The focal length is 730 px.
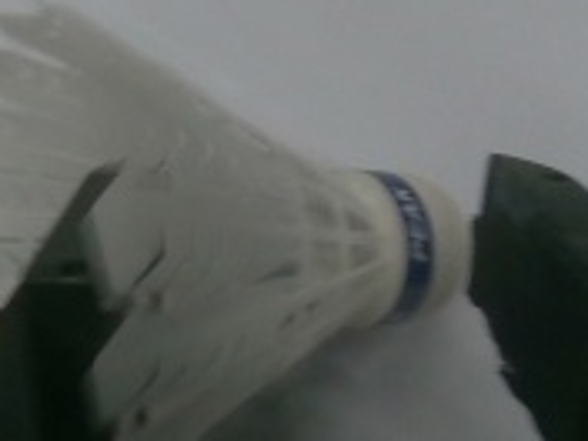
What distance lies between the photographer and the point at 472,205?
0.491 ft

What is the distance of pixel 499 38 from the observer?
17.3 centimetres

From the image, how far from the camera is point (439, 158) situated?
15.2 centimetres

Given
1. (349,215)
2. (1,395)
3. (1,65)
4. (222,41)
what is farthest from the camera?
(222,41)

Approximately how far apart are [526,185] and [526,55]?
95 millimetres

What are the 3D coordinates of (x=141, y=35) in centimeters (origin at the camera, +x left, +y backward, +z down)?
(3.1, -14.3, -3.7)

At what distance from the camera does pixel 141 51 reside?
0.140m

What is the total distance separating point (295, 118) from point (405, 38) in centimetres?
3.7

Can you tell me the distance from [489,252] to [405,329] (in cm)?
4.4

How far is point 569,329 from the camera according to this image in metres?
0.076

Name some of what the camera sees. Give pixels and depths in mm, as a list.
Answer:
- blue-banded cork (422, 248): 94 mm

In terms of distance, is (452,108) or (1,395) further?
(452,108)

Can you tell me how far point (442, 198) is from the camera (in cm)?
10.0

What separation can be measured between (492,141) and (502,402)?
5.5cm

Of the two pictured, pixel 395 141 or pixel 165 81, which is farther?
pixel 395 141

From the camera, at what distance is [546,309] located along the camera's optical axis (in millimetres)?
80

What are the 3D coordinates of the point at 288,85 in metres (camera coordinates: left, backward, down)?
(0.001, -0.149, -0.028)

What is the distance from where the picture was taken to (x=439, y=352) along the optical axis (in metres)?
0.134
